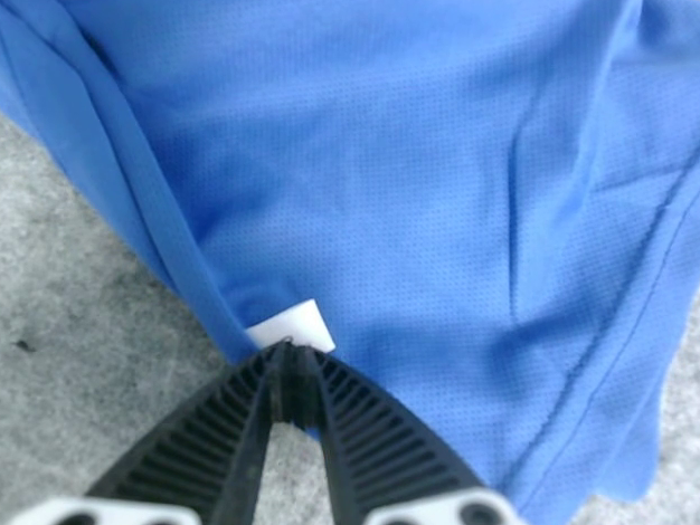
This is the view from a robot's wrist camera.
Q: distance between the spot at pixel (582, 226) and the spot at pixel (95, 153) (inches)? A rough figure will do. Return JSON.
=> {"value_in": 5}
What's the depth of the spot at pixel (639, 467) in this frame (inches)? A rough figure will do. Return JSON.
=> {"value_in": 6}
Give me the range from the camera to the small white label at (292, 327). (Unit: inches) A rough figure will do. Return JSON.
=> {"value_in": 5}
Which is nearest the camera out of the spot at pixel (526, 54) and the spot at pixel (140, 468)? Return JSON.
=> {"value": "spot at pixel (140, 468)"}
